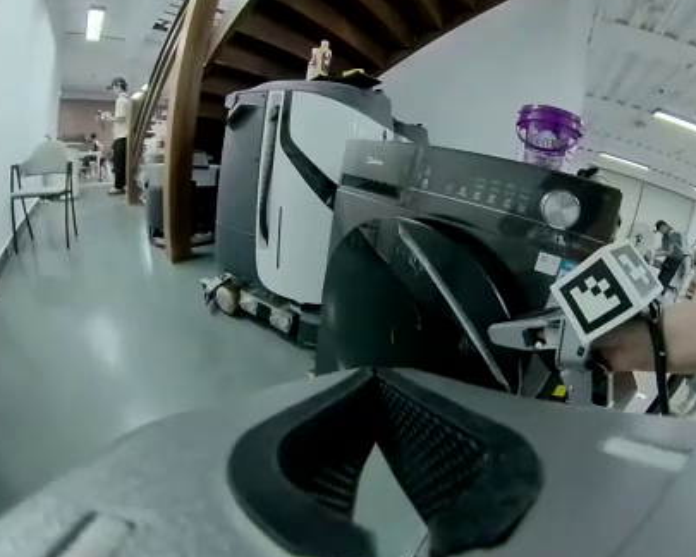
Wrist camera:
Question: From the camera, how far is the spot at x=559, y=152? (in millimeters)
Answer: 441 mm.

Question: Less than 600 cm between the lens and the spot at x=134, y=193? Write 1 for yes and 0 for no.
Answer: 1

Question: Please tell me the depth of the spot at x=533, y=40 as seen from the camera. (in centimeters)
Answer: 106.6 cm.

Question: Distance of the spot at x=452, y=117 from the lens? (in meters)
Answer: 1.553 m.

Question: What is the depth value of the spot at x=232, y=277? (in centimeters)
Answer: 126.6 cm.

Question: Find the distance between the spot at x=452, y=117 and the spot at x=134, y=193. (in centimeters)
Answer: 365.8 cm.

